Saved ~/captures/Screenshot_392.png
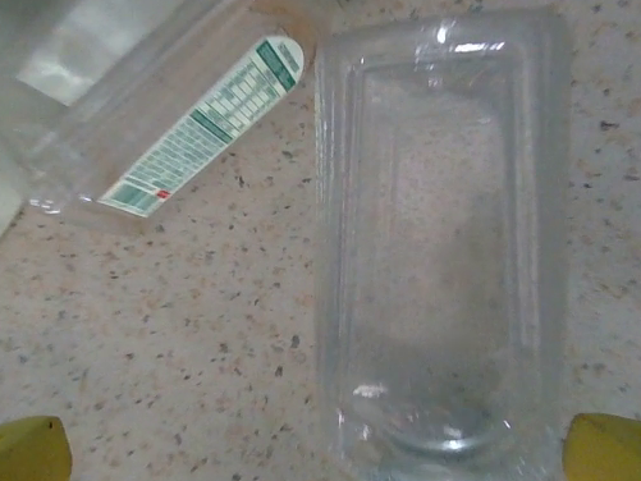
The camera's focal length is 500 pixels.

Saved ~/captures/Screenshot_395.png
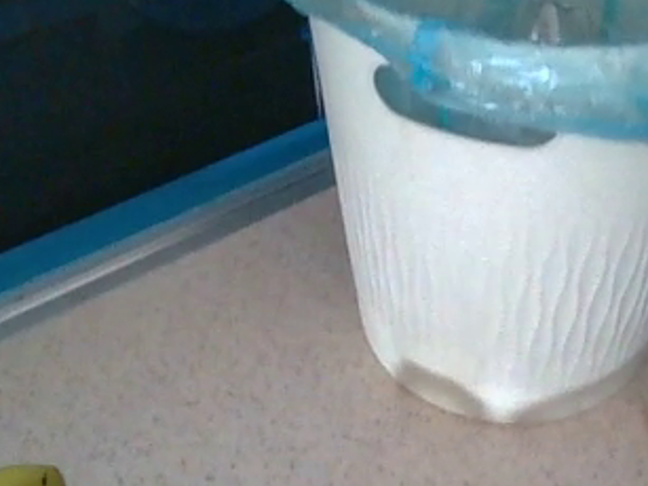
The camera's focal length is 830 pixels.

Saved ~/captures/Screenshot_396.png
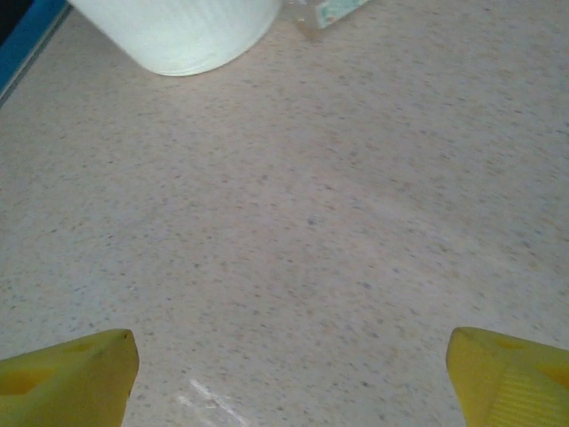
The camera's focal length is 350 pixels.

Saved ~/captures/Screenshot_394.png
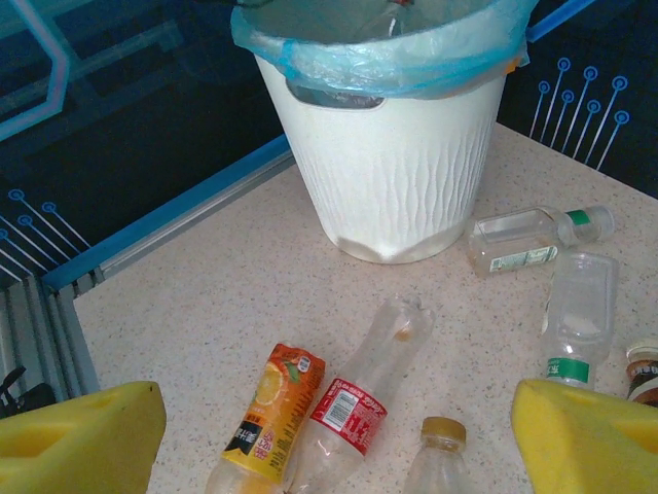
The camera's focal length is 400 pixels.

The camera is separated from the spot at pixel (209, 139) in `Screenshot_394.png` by 68.3 centimetres.
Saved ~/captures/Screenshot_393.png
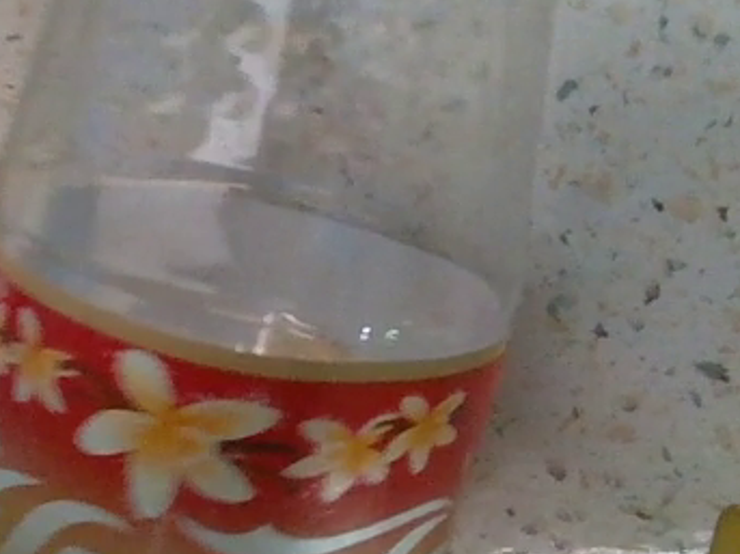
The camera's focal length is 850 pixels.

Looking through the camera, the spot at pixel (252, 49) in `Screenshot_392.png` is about 14.4 centimetres away.
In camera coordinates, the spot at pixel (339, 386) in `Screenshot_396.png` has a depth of 26.6 centimetres.
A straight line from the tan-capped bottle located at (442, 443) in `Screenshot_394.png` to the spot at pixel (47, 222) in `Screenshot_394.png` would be 62.5 centimetres long.
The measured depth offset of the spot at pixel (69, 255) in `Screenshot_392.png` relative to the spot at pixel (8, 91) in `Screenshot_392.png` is 3.7 centimetres.
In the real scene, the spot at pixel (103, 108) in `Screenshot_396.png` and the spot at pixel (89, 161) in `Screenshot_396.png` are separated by 6.8 centimetres, point to point.
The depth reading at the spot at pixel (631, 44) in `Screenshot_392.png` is 15.8 centimetres.
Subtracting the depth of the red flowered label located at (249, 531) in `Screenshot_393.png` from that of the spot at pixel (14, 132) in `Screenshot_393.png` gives 6.6 centimetres.
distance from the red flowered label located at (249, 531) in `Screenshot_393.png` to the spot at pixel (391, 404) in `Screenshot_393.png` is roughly 1.8 centimetres
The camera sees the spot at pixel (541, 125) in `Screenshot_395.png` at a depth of 33.8 centimetres.
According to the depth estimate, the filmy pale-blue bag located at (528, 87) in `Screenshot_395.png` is 32.7 centimetres from the camera.
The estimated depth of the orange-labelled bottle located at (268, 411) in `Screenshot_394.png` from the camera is 38.0 centimetres.
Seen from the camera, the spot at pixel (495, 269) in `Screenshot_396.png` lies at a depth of 26.2 centimetres.
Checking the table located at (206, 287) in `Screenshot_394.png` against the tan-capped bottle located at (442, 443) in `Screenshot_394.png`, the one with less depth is the tan-capped bottle.
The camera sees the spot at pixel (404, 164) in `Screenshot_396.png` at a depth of 30.2 centimetres.
